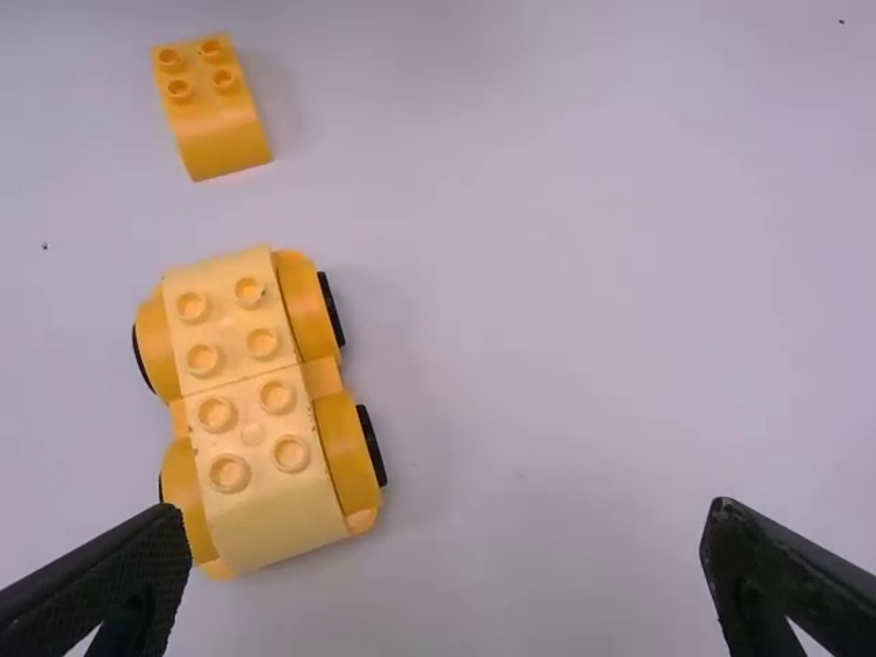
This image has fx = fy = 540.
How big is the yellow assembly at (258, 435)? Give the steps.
Physical size ≈ 8.8 cm
Opposite edges: (206, 262), (295, 554)
Size in the image = √((295 − 206)² + (554 − 262)²) = 305 px
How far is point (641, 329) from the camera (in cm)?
20.6
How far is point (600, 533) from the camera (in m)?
0.178
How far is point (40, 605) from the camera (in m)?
0.062
